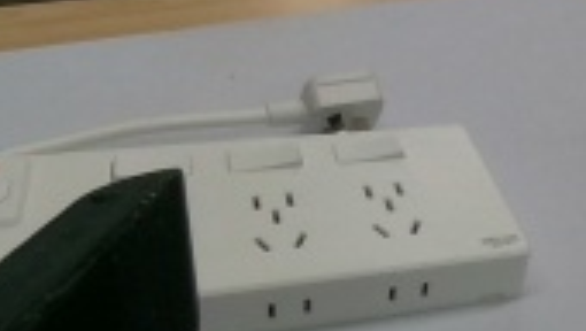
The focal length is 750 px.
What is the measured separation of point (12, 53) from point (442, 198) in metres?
0.253

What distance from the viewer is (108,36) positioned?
1.608ft

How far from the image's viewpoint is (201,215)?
11.50 inches

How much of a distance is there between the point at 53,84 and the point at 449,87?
0.674 feet

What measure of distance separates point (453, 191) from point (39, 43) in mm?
290

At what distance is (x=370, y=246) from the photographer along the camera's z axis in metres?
0.278

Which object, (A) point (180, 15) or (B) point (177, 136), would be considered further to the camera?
(A) point (180, 15)

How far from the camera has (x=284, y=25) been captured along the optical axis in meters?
0.462

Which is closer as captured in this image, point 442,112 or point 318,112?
point 318,112

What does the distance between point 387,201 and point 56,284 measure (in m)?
0.231

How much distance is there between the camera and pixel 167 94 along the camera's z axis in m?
0.401

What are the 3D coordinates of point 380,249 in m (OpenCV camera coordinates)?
(0.033, 0.031, 0.277)

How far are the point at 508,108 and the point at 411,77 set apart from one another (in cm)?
5.8

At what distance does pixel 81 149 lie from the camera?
0.347 metres

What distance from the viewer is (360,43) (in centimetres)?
44.8

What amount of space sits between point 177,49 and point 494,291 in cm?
23.6

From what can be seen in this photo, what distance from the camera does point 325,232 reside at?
0.932 feet

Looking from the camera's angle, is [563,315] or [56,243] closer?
[56,243]

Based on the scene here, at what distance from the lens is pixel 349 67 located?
16.79 inches

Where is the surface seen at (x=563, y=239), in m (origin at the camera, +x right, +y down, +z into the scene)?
(0.119, 0.033, 0.316)

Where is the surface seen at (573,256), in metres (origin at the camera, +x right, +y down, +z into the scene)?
(0.121, 0.040, 0.307)

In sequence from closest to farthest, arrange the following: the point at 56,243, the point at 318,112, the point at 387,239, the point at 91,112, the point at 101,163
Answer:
the point at 56,243 < the point at 387,239 < the point at 101,163 < the point at 318,112 < the point at 91,112

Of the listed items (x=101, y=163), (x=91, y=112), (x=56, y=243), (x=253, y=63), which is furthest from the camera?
(x=253, y=63)
